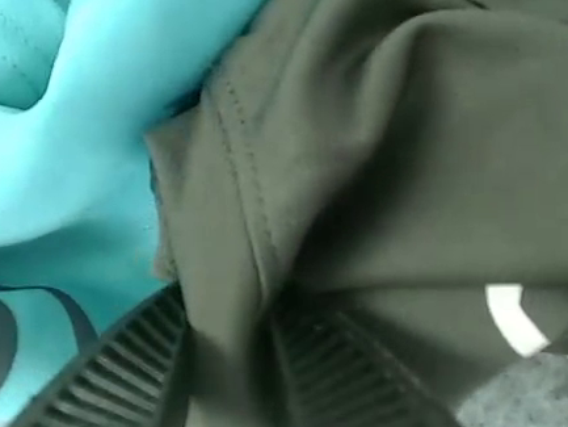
Depth to the teal shirt at <8, 66>, please. Report lengths in millimetres. Leave out the unit.
120
Measure the point at <287, 11> to the teal shirt at <8, 66>, straight line. Report lengths in millimetres. Leave out the unit.
59
If I'm looking through this camera, how far away is the point at <287, 11> in millimetres? Leave out the unit.
111
At what distance from the camera does the point at <253, 51> appear in millimetres? Leave out the unit.
112
For this image, determine the depth of the point at <239, 157>. Report lengths in millimetres. Leave out the unit.
110
